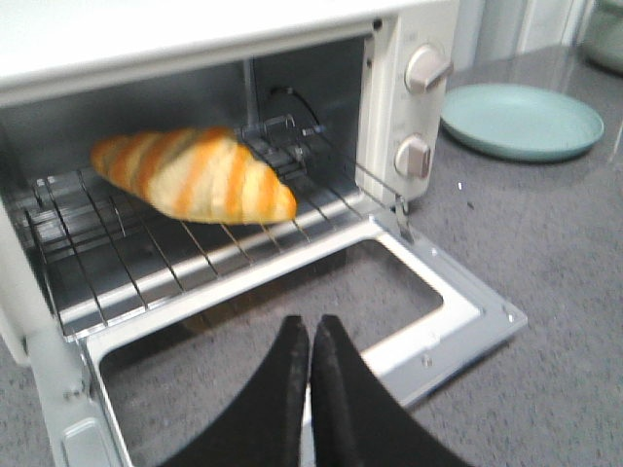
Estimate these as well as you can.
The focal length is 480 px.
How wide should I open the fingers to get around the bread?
approximately 6.7 cm

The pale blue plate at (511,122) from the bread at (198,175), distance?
approximately 47.6 cm

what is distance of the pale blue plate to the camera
approximately 64.1 cm

